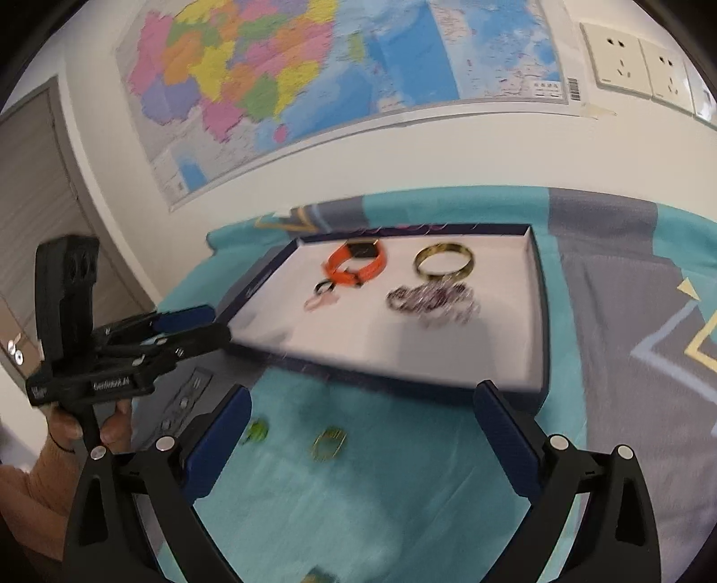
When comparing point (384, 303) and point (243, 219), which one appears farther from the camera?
point (243, 219)

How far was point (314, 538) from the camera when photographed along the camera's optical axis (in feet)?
0.382

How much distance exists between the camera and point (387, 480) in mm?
136

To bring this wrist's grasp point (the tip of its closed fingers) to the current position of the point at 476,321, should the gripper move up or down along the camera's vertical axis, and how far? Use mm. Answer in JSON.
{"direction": "up", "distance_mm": 27}

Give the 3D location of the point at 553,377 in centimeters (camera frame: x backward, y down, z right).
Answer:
(-14.5, 4.5, 12.7)

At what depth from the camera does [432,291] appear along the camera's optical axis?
22.5cm

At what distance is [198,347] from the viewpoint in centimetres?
15.5

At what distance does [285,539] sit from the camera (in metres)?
0.118

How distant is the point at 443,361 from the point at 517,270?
124mm

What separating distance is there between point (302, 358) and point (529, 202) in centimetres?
30.4

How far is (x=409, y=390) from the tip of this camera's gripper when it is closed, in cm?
4.2

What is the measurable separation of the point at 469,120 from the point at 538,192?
0.119 meters

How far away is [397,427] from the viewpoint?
0.160m

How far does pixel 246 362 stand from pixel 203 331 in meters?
0.099

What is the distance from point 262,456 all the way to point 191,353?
3.48 inches

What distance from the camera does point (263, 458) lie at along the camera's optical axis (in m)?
0.168

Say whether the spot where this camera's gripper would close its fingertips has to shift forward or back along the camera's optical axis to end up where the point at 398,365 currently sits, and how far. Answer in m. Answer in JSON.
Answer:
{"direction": "forward", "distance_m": 0.067}

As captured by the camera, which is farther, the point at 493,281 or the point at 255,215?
the point at 255,215

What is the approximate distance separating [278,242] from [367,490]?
44.6cm

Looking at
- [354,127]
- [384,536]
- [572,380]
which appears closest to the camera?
[384,536]

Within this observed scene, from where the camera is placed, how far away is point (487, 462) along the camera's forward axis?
0.408 ft

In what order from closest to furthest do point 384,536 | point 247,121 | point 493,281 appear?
point 384,536 → point 493,281 → point 247,121

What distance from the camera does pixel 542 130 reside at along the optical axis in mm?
216

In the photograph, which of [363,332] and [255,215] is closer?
[363,332]

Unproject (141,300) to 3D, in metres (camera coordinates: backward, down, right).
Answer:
(-1.119, -0.047, -1.160)

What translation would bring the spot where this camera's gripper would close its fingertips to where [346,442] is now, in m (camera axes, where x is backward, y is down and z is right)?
(-0.033, 0.049, -0.010)

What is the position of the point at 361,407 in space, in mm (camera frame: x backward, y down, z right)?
(-179, 67, 1)
